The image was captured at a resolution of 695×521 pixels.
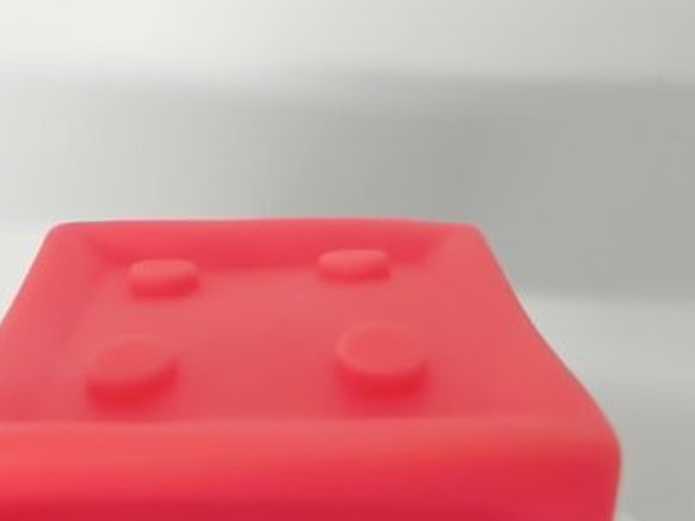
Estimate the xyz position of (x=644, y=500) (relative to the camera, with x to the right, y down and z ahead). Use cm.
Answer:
(8.6, 7.0, 27.3)

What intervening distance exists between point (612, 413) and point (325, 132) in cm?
11.6

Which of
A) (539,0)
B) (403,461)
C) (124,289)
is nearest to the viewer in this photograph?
(403,461)

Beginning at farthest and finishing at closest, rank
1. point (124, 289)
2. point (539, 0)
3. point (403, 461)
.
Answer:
1. point (539, 0)
2. point (124, 289)
3. point (403, 461)

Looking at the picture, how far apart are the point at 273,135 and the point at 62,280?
0.14 metres

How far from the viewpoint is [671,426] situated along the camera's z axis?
0.871 ft

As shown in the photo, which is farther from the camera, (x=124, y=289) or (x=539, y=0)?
(x=539, y=0)

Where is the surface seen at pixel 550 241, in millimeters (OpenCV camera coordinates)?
(54, -5, 245)

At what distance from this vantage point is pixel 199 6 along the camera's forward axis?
219 millimetres

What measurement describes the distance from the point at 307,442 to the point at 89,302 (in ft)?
0.11

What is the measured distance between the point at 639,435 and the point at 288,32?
0.15m

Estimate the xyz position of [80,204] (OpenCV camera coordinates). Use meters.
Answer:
(-0.071, -0.015, 0.234)

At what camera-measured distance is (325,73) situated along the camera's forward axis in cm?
22.6

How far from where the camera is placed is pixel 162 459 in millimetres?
72

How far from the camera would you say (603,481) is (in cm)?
7.6

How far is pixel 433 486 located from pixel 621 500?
0.715 feet

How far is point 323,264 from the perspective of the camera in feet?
0.34

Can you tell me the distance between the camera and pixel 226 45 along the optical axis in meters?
0.22

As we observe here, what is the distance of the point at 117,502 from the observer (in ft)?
0.24

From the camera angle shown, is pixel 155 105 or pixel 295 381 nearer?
pixel 295 381

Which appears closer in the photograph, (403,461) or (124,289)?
(403,461)

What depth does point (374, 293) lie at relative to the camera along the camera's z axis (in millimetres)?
98
